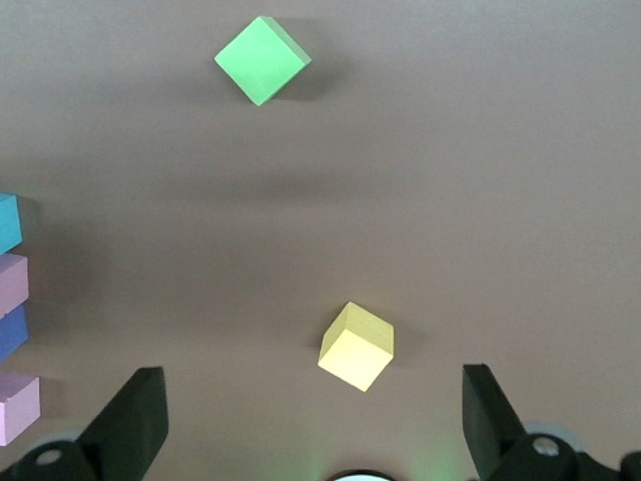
[request] I'm about to grab the cube at [359, 343]. How wide is it?
[reply] 77 mm
[request] What is the distance between the camera and the cube at [359, 343]?
[reply] 555 mm
